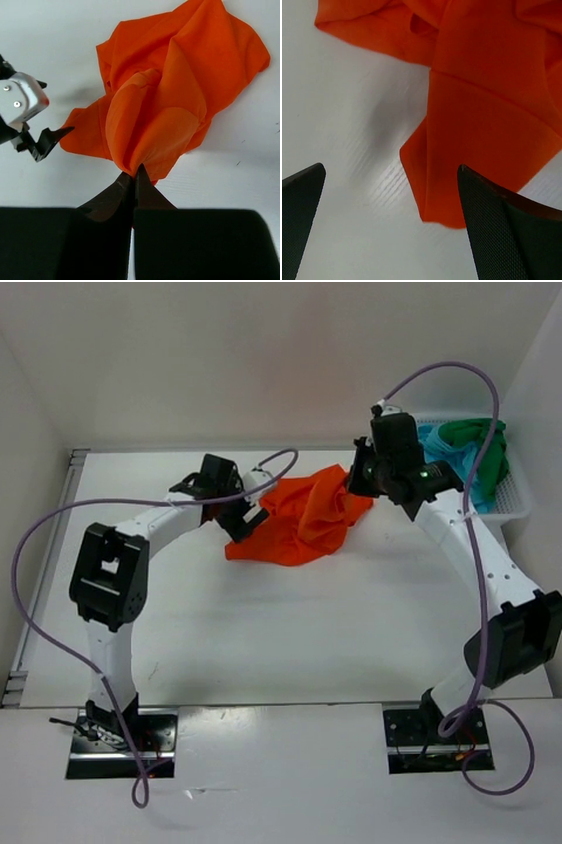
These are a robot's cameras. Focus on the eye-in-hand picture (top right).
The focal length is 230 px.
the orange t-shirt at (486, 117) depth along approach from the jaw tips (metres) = 0.030
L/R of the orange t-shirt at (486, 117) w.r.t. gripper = right
